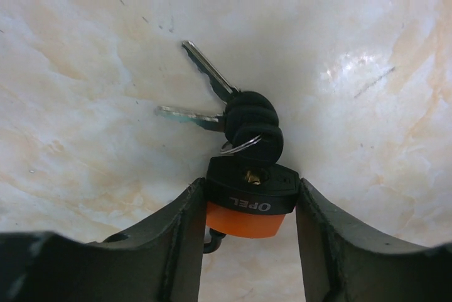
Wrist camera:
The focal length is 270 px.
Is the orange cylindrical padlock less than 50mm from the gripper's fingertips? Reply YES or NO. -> YES
